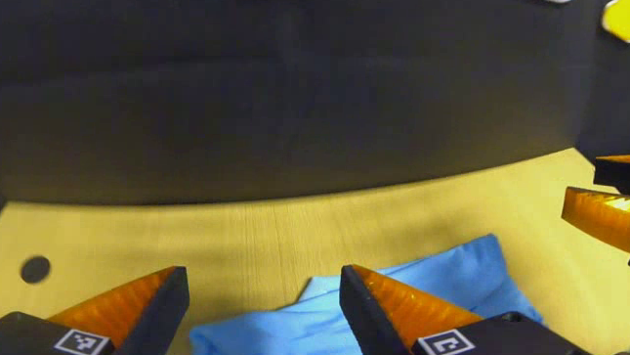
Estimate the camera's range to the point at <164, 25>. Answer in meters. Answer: 0.144 meters
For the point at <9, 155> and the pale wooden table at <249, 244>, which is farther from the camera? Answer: the pale wooden table at <249, 244>
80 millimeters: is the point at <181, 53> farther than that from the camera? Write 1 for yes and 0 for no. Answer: 1
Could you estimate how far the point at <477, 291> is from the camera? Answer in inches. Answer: 11.9 inches
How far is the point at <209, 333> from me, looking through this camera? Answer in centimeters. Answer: 26.4 centimeters
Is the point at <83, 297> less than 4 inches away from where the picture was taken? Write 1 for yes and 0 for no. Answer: 0
